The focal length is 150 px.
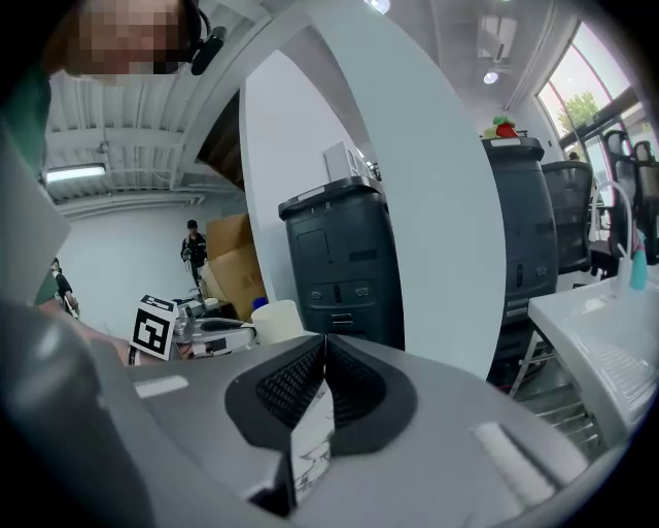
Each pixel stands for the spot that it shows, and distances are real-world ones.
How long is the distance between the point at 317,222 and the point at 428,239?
519 millimetres

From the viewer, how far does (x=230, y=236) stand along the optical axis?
3.043 feet

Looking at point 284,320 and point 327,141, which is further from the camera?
point 327,141

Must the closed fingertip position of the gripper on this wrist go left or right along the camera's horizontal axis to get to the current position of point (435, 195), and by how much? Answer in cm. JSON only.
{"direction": "right", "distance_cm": 20.3}

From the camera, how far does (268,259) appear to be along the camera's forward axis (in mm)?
920

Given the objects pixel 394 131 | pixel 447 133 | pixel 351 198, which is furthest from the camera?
pixel 351 198

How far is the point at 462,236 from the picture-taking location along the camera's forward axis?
0.23 metres

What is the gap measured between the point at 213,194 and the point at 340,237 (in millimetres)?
3683

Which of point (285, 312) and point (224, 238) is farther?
point (224, 238)

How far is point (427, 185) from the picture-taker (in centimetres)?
24.1

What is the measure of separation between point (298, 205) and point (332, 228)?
20.2cm

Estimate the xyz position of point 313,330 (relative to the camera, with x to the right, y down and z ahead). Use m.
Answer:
(-0.074, 0.411, 0.841)

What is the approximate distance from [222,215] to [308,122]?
293.3 centimetres

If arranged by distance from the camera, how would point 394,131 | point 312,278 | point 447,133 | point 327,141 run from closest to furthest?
point 447,133 → point 394,131 → point 312,278 → point 327,141

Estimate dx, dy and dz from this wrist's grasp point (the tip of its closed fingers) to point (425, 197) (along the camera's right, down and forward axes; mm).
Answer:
(189, -165, 141)

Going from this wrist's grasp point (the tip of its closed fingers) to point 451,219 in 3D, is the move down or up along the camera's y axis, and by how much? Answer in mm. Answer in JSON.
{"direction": "up", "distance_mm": 123}

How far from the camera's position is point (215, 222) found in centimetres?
77.8

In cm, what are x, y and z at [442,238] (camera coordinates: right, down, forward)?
(21.1, -3.6, 24.6)

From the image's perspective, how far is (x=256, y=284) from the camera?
41.93 inches

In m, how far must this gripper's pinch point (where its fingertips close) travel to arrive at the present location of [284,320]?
0.17

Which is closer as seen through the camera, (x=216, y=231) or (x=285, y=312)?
(x=285, y=312)

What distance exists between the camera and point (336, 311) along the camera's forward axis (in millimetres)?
735

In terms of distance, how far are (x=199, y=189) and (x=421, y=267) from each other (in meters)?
3.56

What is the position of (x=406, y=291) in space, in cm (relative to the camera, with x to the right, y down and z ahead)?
(16.5, 6.8, 29.9)

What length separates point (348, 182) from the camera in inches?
23.33

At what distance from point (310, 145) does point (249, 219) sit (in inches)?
44.53

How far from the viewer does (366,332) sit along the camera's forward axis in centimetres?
69.5
